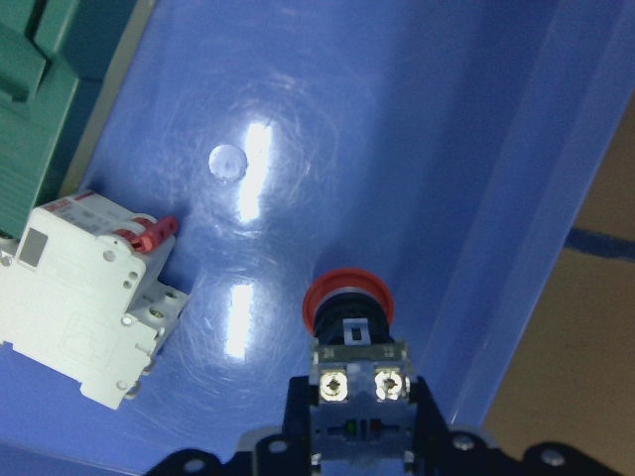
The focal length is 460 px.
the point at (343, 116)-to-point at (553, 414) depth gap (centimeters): 4.5
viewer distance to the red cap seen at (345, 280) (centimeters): 18.6
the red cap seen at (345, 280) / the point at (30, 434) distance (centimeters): 19.3
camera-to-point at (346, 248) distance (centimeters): 20.9
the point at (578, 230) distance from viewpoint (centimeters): 20.9
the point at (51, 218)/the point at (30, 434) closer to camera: point at (51, 218)
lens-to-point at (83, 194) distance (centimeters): 19.5
